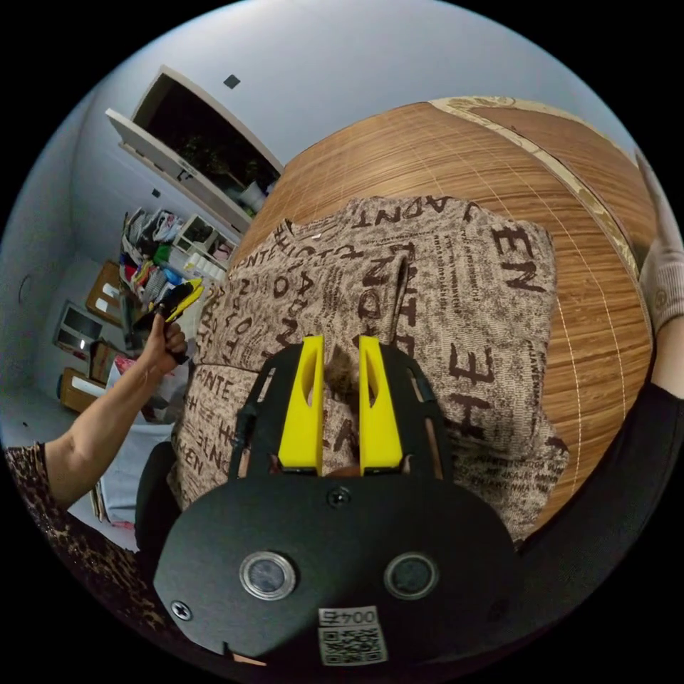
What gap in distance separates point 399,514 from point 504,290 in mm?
176

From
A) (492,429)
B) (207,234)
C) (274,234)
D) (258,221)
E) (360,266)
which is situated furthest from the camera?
(207,234)

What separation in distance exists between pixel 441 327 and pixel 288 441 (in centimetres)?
14.7

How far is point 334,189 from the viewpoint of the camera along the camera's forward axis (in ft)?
1.222

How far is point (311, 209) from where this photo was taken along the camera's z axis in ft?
1.243

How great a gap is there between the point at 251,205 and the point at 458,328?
3113 millimetres

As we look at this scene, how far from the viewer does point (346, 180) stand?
0.365m

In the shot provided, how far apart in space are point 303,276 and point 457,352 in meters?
0.219

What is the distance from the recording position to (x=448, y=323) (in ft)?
0.507

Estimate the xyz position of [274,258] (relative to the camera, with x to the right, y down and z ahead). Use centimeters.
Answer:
(-13.7, -17.5, 35.8)

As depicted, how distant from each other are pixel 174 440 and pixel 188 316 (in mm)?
607

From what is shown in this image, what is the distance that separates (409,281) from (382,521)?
195mm

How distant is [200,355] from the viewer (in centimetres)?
36.5

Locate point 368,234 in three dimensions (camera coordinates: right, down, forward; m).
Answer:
(0.033, -0.156, 0.250)

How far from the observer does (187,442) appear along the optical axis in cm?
32.3

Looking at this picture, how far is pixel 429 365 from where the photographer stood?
6.15 inches

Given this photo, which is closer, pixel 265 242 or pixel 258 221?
pixel 265 242

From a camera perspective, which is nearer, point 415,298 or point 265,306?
point 415,298

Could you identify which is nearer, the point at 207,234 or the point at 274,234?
the point at 274,234

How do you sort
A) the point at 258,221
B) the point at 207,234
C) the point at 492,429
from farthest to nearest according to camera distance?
the point at 207,234, the point at 258,221, the point at 492,429

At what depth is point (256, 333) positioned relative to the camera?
11.28 inches

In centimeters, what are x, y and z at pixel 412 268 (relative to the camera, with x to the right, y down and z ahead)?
(7.1, -8.2, 19.1)

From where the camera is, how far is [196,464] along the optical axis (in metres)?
0.289
